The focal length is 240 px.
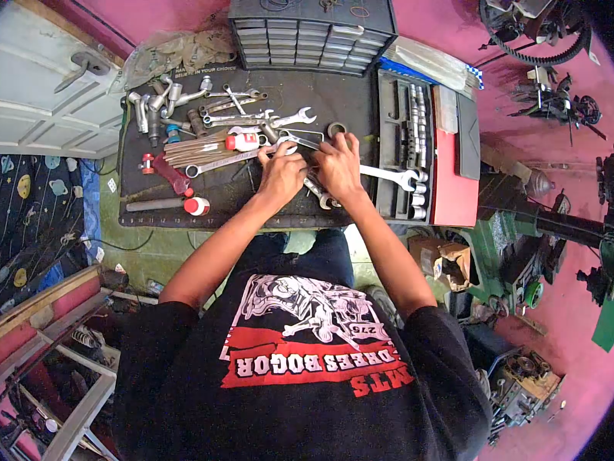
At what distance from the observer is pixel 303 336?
229 millimetres

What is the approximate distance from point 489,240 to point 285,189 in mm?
1050

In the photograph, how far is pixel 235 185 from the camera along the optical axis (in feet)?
1.682

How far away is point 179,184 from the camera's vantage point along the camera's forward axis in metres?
0.471

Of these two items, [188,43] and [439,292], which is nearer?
[188,43]

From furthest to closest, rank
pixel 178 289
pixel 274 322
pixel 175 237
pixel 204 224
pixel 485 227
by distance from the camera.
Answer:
pixel 175 237, pixel 485 227, pixel 204 224, pixel 178 289, pixel 274 322

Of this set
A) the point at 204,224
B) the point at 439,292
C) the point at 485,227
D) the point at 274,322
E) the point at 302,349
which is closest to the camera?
the point at 302,349

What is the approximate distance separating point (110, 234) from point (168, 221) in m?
1.172

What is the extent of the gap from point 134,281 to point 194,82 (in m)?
1.333

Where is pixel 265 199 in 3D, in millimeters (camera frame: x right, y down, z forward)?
(-79, -58, 441)

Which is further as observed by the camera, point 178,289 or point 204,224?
point 204,224

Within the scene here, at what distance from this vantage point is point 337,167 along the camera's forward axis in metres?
0.427

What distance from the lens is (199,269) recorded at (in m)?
0.335

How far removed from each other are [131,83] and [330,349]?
71.0 centimetres

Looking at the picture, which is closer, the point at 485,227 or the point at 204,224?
the point at 204,224

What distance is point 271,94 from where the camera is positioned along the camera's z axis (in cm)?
47.9

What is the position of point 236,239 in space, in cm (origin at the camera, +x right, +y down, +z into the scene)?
(-12.3, 1.6, 40.0)

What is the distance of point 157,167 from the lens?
0.460m

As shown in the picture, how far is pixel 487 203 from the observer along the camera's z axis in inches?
36.40

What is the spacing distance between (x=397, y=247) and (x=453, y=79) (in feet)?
1.591

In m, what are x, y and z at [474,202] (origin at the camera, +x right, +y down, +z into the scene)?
(0.489, -0.079, 0.561)

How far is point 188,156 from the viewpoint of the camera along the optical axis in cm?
46.1

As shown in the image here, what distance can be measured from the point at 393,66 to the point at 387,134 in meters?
0.188
